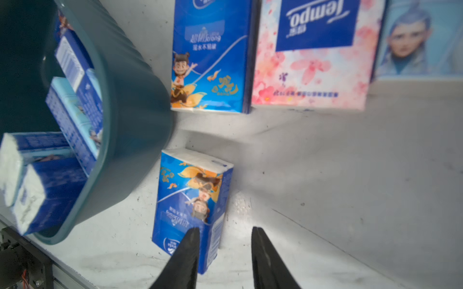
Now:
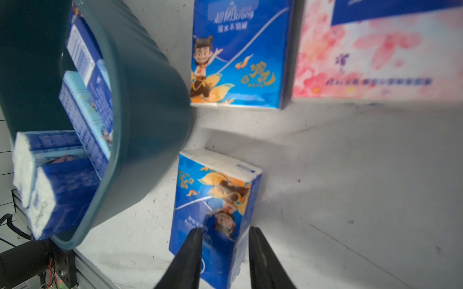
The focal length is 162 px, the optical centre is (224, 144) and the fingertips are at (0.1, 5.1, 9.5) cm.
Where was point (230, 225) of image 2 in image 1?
[205, 211]
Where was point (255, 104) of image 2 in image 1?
[223, 109]
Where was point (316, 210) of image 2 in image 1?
[276, 197]
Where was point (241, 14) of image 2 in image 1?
[211, 37]
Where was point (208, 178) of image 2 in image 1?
[186, 171]
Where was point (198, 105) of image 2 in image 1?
[177, 109]
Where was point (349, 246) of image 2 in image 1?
[302, 224]
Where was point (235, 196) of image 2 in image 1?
[209, 185]
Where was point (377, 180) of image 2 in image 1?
[320, 169]
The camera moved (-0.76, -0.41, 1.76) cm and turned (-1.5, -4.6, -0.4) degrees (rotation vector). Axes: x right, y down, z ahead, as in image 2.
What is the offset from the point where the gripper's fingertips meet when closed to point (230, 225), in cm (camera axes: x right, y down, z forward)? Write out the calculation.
In image 1: (205, 211)
Lens distortion: small
Corrected for the turn = (205, 211) rotated by (1.5, 4.6, 0.4) degrees = (218, 206)
Parallax in y = 206 - 225 = -19 px
Pixels from centre = 206 - 144 = 62 px
Depth = (focal length · move down - pixels from centre · move ahead) / parallax = (162 · (-0.41) - 62 · 1.76) / (-19) = (-66.42 - 109.12) / (-19) = -175.54 / (-19) = 9.2 cm
Right of the camera ≈ 0.4 cm
Down from the camera ≈ 4.3 cm
From the fingertips = (right, down, depth) - fingertips = (0.4, 4.3, 9.2) - (0.1, 5.1, 9.5) = (0.3, -0.8, -0.3) cm
If I closed now, would that point be between the fingertips? yes
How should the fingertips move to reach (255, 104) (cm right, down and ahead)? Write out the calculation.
In image 1: (223, 109)
Lens distortion: small
Corrected for the turn = (223, 109) rotated by (1.5, 4.6, 0.4) degrees = (236, 104)
Parallax in x = 236 - 255 = -19 px
Pixels from centre = 236 - 224 = 12 px
Depth = (focal length · move right - pixels from centre · move ahead) / parallax = (162 · (-0.76) - 12 · 1.76) / (-19) = (-123.12 - 21.12) / (-19) = -144.24 / (-19) = 7.6 cm
Right of the camera ≈ 1.5 cm
Down from the camera ≈ -1.7 cm
From the fingertips = (right, down, depth) - fingertips = (1.5, -1.7, 7.6) - (0.1, 5.1, 9.5) = (1.4, -6.8, -1.9) cm
If I closed now, would that point be between the fingertips? no
